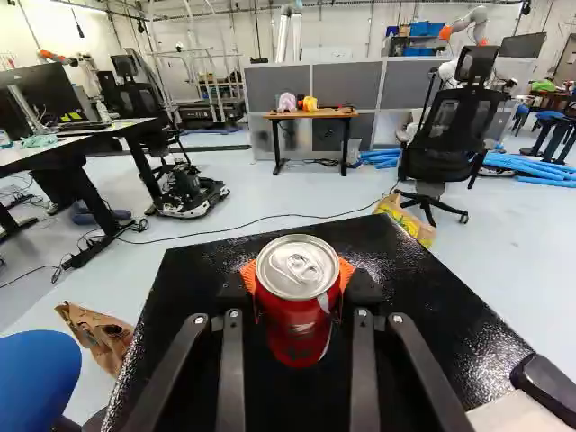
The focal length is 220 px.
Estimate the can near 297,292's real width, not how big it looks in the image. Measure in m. 0.050
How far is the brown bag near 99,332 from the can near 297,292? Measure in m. 1.103
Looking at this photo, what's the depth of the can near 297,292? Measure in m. 0.124
